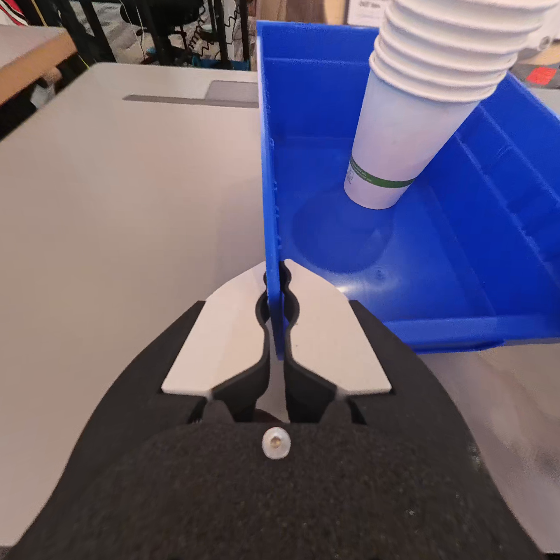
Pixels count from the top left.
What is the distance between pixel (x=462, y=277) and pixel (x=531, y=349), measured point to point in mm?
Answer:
90
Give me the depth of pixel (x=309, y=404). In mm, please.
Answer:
72
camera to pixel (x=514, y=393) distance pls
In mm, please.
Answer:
195
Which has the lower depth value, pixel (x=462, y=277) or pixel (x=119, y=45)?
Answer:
pixel (x=462, y=277)
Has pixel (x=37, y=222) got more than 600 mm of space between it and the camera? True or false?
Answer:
False
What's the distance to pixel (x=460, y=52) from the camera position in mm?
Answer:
132
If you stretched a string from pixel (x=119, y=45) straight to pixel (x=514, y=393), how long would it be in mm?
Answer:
4155
